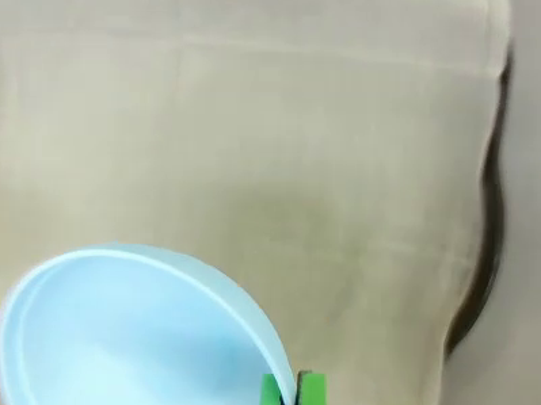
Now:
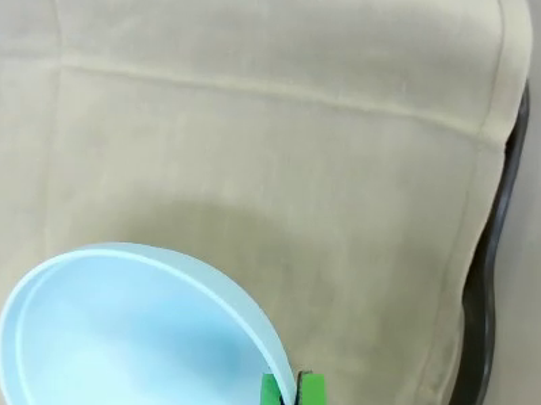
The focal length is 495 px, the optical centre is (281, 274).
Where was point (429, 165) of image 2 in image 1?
[449, 99]
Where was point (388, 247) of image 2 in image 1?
[426, 156]
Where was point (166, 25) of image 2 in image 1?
[264, 13]
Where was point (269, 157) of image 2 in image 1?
[340, 101]
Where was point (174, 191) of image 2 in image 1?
[271, 128]
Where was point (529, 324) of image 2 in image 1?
[532, 214]
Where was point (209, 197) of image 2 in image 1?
[298, 130]
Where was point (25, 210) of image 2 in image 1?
[148, 152]
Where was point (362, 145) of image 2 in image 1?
[404, 88]
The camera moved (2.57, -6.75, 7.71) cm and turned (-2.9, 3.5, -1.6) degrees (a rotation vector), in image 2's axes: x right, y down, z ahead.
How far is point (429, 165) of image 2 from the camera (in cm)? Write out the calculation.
In image 1: (449, 99)
Lens distortion: too large to triangulate
Depth ~ 17.7 cm
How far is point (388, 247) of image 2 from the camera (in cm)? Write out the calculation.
In image 1: (426, 156)
Lens distortion: too large to triangulate
Depth ~ 19.1 cm
